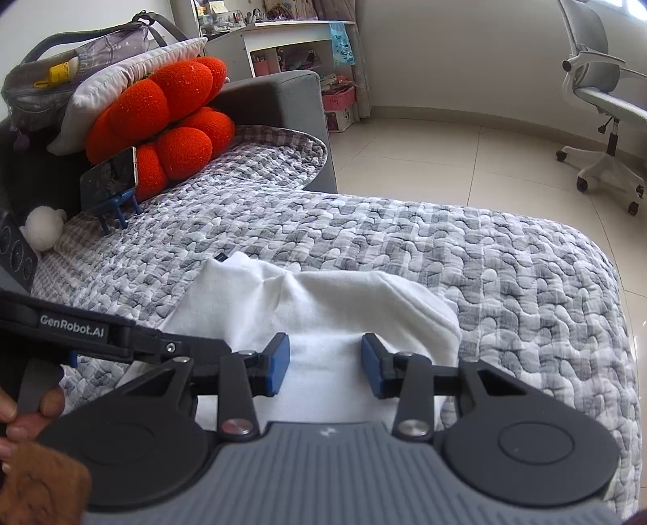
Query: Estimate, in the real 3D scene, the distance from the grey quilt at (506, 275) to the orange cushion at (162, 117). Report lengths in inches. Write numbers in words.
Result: Twenty-four inches
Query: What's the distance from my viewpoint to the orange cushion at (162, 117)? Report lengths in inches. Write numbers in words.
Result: Nineteen inches
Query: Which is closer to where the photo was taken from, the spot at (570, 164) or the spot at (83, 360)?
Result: The spot at (83, 360)
